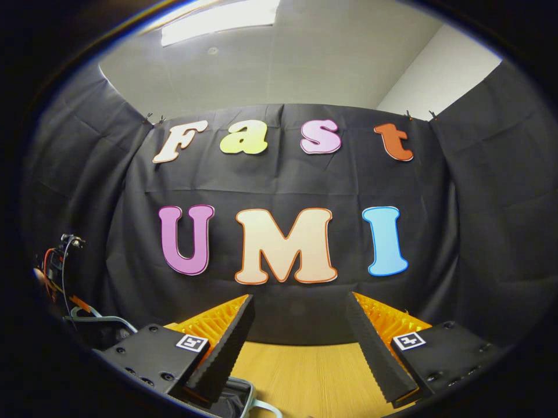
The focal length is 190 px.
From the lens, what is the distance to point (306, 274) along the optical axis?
59.6 cm

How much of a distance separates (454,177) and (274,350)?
1.32m

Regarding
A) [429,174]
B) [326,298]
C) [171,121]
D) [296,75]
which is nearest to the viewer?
[326,298]

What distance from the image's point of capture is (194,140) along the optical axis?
871 mm

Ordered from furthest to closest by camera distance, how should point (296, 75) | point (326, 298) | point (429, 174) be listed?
1. point (296, 75)
2. point (429, 174)
3. point (326, 298)

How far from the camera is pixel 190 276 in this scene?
0.63 metres

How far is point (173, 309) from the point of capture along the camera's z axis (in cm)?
61.0

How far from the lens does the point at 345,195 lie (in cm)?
70.8

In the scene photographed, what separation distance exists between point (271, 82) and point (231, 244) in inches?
86.83

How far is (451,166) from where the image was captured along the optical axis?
0.69 m

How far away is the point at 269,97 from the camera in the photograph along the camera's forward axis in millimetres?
2038

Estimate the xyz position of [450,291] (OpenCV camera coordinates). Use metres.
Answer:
(0.848, 0.480, 0.536)

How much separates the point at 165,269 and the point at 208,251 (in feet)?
0.82

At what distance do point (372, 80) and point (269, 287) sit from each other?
8.484ft

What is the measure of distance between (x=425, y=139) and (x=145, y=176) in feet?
5.26

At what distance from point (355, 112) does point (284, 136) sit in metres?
0.47

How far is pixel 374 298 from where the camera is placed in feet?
1.80

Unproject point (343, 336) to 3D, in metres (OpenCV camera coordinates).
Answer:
(0.222, 0.545, 0.507)

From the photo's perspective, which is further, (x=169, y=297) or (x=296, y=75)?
(x=296, y=75)

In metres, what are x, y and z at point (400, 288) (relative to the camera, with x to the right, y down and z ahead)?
(0.472, 0.364, 0.555)

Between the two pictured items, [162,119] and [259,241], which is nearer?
[259,241]

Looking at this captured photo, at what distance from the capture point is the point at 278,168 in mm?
778
